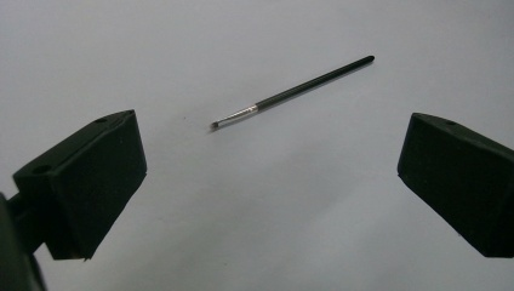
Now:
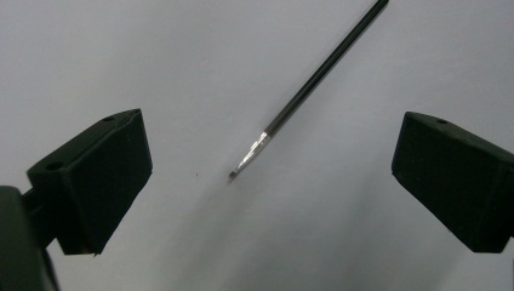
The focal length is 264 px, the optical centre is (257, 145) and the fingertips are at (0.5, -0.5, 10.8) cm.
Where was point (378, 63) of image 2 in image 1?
[356, 94]
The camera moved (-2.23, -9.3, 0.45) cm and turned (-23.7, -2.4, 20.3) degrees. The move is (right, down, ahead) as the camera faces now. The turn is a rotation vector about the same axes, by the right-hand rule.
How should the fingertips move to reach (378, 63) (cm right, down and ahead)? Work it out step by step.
Same point in image 1: (356, 94)
Lens distortion: small
Without the rotation = (356, 94) rotated by (23.7, 2.4, -20.3) degrees = (341, -83)
Shift in y = -83 − 63 = -146 px
Pixels from centre = -83 − 145 = -228 px
Depth = (focal length × move down − pixels from centre × move ahead) / shift = (264 × (-9.3) − (-228) × 0.45) / (-146) = (-2455.2 − (-102.6)) / (-146) = -2352.6 / (-146) = 16.1 cm
Right of the camera = (x − centre x) × depth / focal length = (378 − 257) × 16.1 / 264 = 7.4 cm
Down from the camera = (y − centre y) × depth / focal length = (63 − 145) × 16.1 / 264 = -5.0 cm
Offset = (right, down, depth) − fingertips = (7.4, -5.0, 16.1) − (0.5, -0.5, 10.8) = (6.9, -4.5, 5.3) cm
Between the fingers? no
